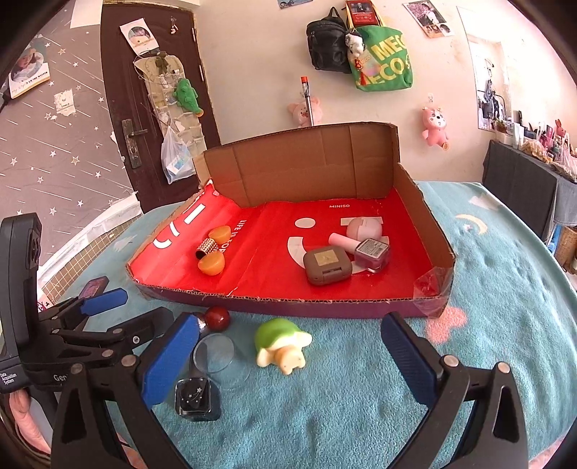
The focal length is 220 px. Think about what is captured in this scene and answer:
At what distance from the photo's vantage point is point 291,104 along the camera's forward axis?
3.687 feet

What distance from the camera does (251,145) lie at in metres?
0.36

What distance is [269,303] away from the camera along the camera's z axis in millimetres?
181

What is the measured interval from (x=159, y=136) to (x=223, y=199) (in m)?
0.90

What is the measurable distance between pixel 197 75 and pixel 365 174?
1.47m

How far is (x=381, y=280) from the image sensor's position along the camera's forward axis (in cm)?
21.9

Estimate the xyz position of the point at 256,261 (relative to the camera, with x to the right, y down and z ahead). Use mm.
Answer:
(-41, 14, 283)

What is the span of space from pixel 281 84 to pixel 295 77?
0.10m

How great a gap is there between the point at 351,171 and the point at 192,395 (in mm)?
376

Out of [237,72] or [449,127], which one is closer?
[449,127]

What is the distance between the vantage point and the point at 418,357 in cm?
6.7

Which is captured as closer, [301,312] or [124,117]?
[301,312]

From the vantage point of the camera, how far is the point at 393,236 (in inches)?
10.70

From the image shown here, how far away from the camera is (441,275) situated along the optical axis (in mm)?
127

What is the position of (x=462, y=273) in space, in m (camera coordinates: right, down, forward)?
(0.201, 0.027, 0.197)

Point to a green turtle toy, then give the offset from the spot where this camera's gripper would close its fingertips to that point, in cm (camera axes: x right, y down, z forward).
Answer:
(281, 343), offset (-0.7, 3.2, 2.5)

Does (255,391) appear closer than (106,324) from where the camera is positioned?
Yes

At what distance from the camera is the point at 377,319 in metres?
0.18

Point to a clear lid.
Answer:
(214, 352)
